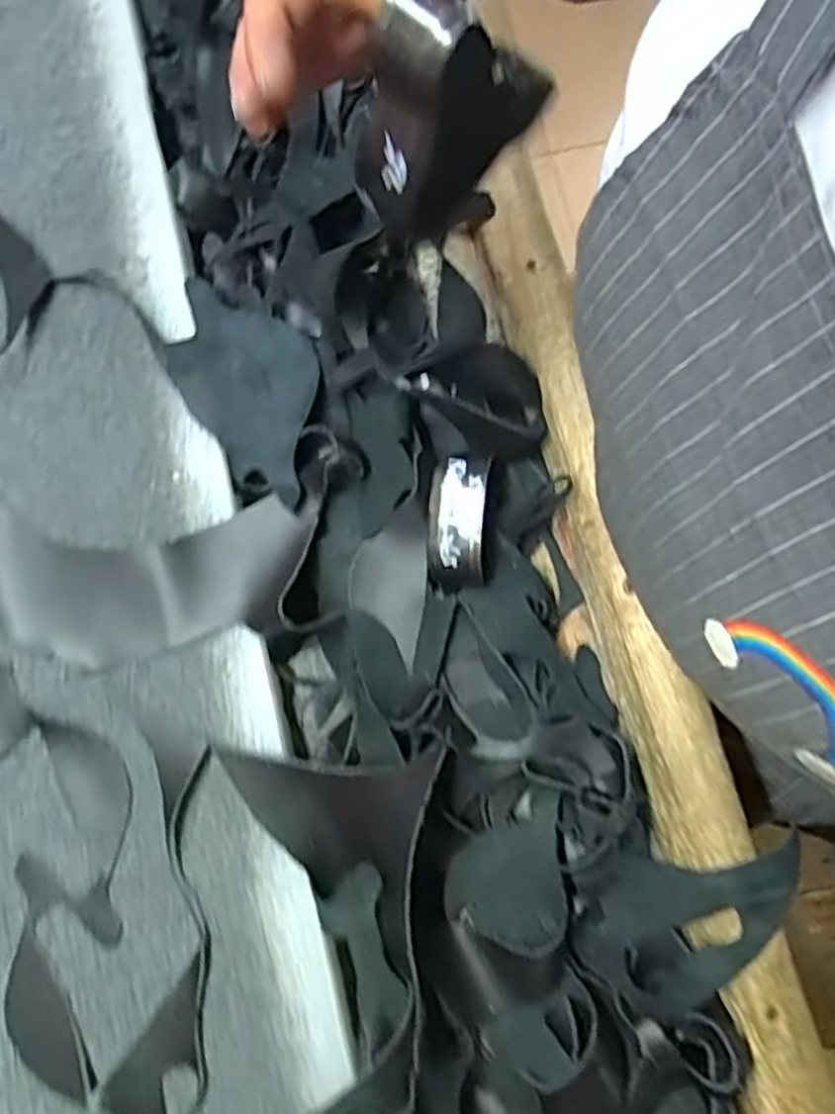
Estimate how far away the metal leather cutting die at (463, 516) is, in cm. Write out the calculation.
Edges: (461, 457), (454, 591)
Actual span: about 7.7 cm
Span in the image = sqrt((461 - 454)^2 + (591 - 457)^2) = 134 px
Focal length: about 780 px
Depth = focal length * actual span / span in the image = 780 * 7.7 / 134 = 44.8 cm
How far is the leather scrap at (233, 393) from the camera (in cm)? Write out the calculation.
Edges: (191, 279), (296, 508)
Actual span: about 15.3 cm
Span in the image = sqrt((296 - 191)^2 + (508 - 279)^2) = 252 px
Depth = focal length * actual span / span in the image = 780 * 15.3 / 252 = 47.4 cm
